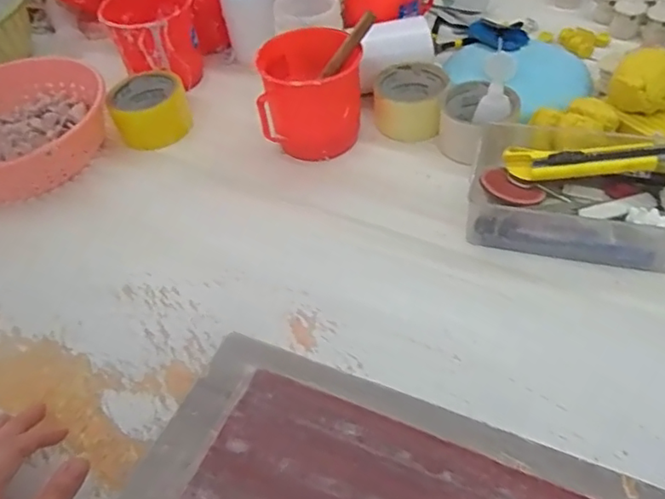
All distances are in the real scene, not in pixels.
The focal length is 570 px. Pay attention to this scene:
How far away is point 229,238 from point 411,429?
0.291m

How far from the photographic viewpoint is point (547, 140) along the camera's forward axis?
620mm

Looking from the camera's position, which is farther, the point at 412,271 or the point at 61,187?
the point at 61,187

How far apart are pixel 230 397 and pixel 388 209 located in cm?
25.8

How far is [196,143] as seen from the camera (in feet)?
2.346

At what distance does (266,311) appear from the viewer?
534 millimetres

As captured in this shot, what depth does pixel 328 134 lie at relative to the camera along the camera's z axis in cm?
64.6

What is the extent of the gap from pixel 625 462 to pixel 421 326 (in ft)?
0.611

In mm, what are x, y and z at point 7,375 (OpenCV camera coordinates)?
(-293, 113, 513)

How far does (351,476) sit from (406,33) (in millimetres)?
527

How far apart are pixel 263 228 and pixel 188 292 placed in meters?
0.106

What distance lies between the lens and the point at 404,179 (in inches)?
24.83

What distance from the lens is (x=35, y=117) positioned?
0.752m

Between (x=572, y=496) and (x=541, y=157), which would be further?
(x=541, y=157)

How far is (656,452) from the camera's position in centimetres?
42.9

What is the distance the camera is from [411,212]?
0.601 m

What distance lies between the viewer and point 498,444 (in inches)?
16.95

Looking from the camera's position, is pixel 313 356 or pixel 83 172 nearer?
pixel 313 356

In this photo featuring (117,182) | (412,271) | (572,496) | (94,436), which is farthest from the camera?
(117,182)

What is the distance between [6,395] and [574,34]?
785mm

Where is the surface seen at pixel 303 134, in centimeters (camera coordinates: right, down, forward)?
(-3.2, -12.9, 63.9)

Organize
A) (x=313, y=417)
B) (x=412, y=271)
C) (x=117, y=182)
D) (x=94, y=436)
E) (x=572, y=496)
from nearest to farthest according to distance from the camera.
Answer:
(x=572, y=496)
(x=313, y=417)
(x=94, y=436)
(x=412, y=271)
(x=117, y=182)

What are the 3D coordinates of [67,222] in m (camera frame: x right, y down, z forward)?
(-0.296, -0.030, 0.636)
